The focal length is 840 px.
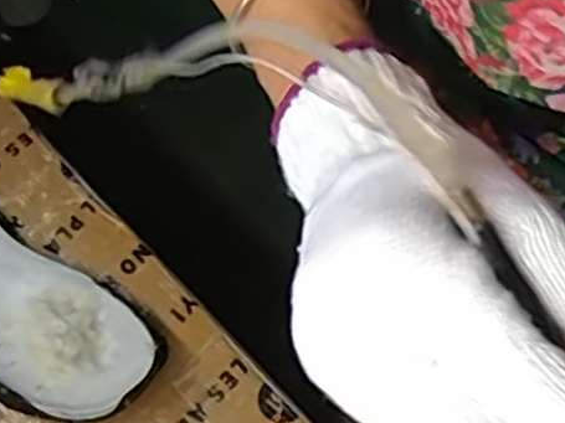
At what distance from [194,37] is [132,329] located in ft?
0.90

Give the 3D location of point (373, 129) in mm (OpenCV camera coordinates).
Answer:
(29, -26, 266)

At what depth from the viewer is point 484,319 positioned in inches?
8.30

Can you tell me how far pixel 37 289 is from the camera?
1.943 feet

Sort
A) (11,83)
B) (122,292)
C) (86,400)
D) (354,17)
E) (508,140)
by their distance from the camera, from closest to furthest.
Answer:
(354,17) → (508,140) → (11,83) → (86,400) → (122,292)

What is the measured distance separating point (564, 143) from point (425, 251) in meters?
0.14

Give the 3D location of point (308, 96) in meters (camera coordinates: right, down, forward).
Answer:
(0.009, -0.040, 0.293)

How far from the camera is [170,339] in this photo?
1.992 feet

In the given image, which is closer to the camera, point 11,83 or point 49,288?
point 11,83

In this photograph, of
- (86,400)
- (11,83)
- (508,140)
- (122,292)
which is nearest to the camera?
(508,140)

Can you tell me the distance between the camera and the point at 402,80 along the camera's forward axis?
28.4 cm

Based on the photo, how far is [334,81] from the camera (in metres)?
0.29

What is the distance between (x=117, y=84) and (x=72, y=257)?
0.25 meters

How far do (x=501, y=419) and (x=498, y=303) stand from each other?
0.03 meters

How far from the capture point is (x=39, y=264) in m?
0.60

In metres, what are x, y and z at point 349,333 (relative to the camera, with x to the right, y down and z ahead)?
(0.018, 0.032, 0.226)

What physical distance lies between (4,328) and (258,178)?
1.191ft

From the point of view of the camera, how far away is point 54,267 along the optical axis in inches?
23.58

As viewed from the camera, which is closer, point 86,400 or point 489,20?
point 489,20

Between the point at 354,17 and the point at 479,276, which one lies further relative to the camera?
the point at 354,17

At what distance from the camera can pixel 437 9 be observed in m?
0.28

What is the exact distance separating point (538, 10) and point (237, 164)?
0.65m

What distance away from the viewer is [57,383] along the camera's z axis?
1.869 ft
